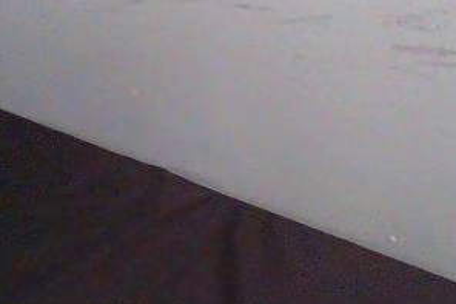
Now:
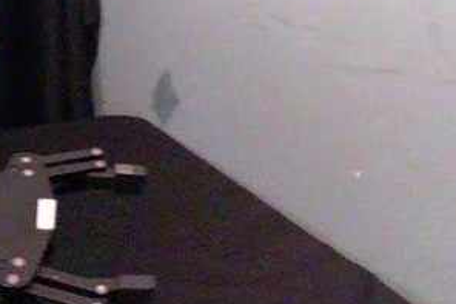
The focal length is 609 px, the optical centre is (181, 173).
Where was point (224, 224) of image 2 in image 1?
[42, 162]
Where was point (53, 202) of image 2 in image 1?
out of view
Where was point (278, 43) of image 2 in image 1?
[53, 1]
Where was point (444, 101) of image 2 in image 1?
[172, 16]
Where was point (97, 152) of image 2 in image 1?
out of view
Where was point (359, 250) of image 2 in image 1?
[152, 155]
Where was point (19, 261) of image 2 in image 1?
out of view
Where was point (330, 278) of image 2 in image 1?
[130, 180]
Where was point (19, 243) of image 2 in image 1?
out of view
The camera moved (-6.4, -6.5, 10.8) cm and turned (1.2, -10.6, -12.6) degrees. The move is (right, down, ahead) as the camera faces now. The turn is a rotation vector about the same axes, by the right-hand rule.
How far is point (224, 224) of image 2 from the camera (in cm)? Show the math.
Same point in image 1: (42, 162)
Lens distortion: small
Corrected for the turn = (42, 162) rotated by (-1.2, 10.6, 12.6) degrees = (160, 158)
Shift in y = 158 - 224 = -66 px
Pixels from centre = 158 - 173 = -15 px
Depth = (focal length × move down - pixels from centre × move ahead) / shift = (609 × (-6.5) - (-15) × 10.8) / (-66) = (-3958.5 - (-162)) / (-66) = -3796.5 / (-66) = 57.5 cm
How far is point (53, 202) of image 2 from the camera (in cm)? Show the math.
Same point in image 1: out of view, so can't triangulate
Depth ≈ 31.8 cm
